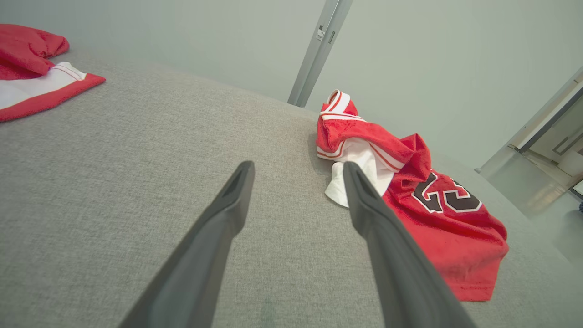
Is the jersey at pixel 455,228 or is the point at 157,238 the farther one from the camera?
The more distant is the jersey at pixel 455,228.
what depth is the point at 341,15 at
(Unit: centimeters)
63.8 cm, roughly.
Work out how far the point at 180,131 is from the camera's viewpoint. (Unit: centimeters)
It's roughly 24.8 cm from the lens.
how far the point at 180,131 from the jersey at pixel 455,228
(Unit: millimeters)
Best guess: 336 mm.
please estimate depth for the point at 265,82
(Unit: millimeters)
Estimated at 723 mm.
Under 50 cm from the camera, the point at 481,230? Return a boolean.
true
